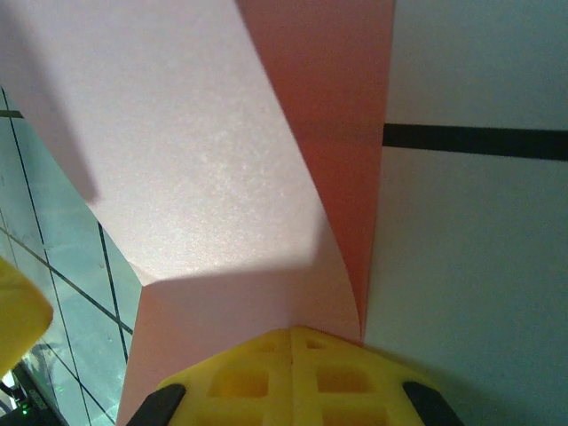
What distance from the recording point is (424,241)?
0.063m

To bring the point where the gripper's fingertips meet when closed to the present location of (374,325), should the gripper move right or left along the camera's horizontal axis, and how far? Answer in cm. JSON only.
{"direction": "right", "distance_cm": 1.7}

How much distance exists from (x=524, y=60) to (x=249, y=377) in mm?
71

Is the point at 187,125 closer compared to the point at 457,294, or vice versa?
the point at 457,294

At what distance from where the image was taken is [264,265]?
90 millimetres

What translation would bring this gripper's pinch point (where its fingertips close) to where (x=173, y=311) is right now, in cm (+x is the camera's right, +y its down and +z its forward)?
(-4.2, 0.0, 3.4)

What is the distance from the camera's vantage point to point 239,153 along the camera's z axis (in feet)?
0.273

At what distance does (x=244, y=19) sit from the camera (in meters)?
0.071

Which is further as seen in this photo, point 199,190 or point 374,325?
point 199,190

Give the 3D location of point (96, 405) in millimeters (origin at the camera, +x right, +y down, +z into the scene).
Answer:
(-137, 138, 254)

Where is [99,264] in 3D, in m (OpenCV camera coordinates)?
(-0.091, 0.023, 0.172)

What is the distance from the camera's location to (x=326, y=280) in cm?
7.9

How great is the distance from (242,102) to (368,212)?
0.037 meters

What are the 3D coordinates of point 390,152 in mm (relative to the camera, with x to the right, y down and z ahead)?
(19, -12, 62)

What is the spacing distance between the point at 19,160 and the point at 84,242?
8.7cm

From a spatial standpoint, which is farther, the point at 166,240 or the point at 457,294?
the point at 166,240

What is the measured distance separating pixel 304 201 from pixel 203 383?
0.041 metres

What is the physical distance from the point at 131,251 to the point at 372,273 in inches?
3.96

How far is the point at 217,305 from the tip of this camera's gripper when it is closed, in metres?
0.028

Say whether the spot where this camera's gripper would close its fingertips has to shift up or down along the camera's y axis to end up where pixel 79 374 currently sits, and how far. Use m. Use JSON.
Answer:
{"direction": "down", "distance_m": 0.085}

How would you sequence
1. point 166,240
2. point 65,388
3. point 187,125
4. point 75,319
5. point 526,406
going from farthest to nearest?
point 65,388 > point 75,319 > point 166,240 > point 187,125 > point 526,406

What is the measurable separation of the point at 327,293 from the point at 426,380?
1.03 inches

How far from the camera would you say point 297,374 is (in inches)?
2.59

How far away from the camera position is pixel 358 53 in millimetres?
61

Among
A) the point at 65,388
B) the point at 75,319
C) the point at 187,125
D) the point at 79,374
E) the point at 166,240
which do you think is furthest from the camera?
the point at 65,388

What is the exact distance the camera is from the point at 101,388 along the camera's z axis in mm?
234

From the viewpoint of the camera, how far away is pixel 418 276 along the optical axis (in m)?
0.066
